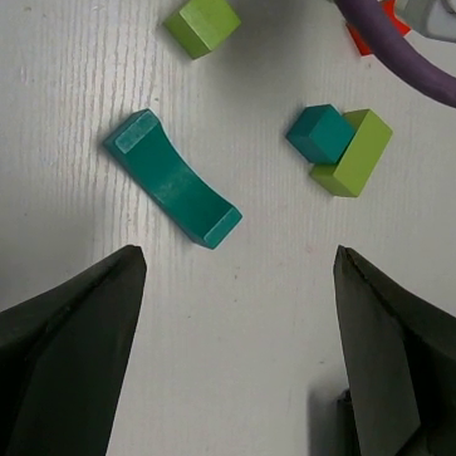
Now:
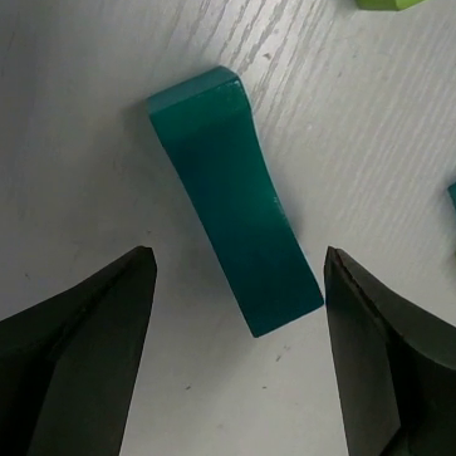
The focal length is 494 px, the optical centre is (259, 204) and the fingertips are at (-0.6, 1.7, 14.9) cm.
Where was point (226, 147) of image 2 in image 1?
[155, 147]
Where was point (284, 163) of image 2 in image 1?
[188, 153]
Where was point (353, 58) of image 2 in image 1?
[201, 85]
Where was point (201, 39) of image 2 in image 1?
[119, 102]
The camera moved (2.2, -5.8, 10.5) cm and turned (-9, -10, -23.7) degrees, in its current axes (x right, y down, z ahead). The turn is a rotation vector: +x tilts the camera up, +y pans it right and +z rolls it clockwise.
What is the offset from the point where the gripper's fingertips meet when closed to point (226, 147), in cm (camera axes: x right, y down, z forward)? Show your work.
Same point in image 1: (155, 147)
Lens distortion: small
Without the rotation = (155, 147) rotated by (9, 10, 23.7) degrees = (287, 49)
Parallax in y = 49 − 147 = -98 px
Pixels from centre = 49 − 204 = -155 px
Depth = (focal length × move down − pixels from centre × move ahead) / parallax = (494 × (-5.8) − (-155) × 10.5) / (-98) = (-2865.2 − (-1627.5)) / (-98) = -1237.7 / (-98) = 12.6 cm
Right of the camera = (x − centre x) × depth / focal length = (226 − 259) × 12.6 / 494 = -0.8 cm
Down from the camera = (y − centre y) × depth / focal length = (147 − 204) × 12.6 / 494 = -1.5 cm
From the fingertips = (right, down, depth) − fingertips = (-0.8, -1.5, 12.6) − (-0.6, 1.7, 14.9) = (-0.2, -3.2, -2.3) cm
Between the fingers? no
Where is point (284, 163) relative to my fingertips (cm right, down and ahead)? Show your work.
Same point in image 1: (188, 153)
Lens distortion: small
Without the rotation = (188, 153) rotated by (9, 10, 23.7) degrees = (315, 68)
Parallax in y = 68 − 163 = -95 px
Pixels from centre = 68 − 204 = -136 px
Depth = (focal length × move down − pixels from centre × move ahead) / parallax = (494 × (-5.8) − (-136) × 10.5) / (-95) = (-2865.2 − (-1428)) / (-95) = -1437.2 / (-95) = 15.1 cm
Right of the camera = (x − centre x) × depth / focal length = (284 − 259) × 15.1 / 494 = 0.8 cm
Down from the camera = (y − centre y) × depth / focal length = (163 − 204) × 15.1 / 494 = -1.3 cm
From the fingertips = (right, down, depth) − fingertips = (0.8, -1.3, 15.1) − (-0.6, 1.7, 14.9) = (1.4, -3.0, 0.2) cm
Between the fingers? no
